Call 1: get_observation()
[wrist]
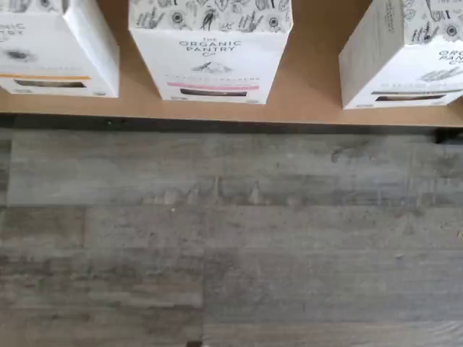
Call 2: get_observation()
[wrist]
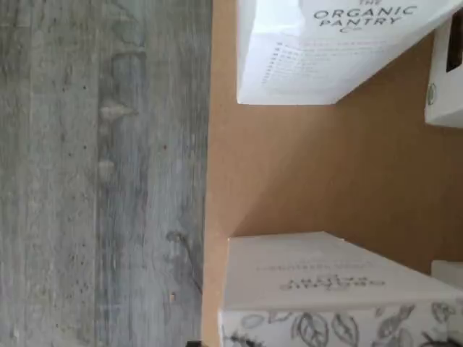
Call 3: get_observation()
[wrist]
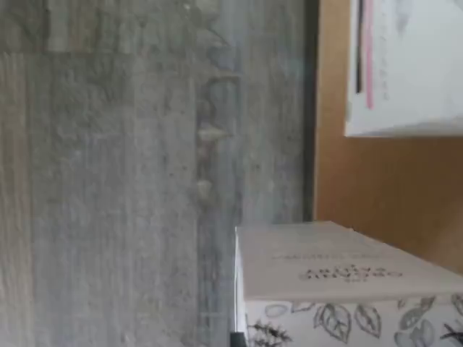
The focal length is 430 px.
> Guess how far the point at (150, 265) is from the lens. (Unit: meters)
0.387 m
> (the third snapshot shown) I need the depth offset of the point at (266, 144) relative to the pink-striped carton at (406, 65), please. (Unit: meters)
0.186 m
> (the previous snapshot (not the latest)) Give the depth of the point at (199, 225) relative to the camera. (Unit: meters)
0.363 m
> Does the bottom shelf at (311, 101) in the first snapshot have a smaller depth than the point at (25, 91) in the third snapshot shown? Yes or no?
No
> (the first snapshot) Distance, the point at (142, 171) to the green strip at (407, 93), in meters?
0.326 m
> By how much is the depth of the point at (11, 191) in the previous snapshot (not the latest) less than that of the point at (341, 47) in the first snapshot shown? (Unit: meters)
0.163 m
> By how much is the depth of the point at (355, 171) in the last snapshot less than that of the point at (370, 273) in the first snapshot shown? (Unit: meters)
0.236 m
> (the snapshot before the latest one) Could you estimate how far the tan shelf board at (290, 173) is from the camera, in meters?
0.294 m
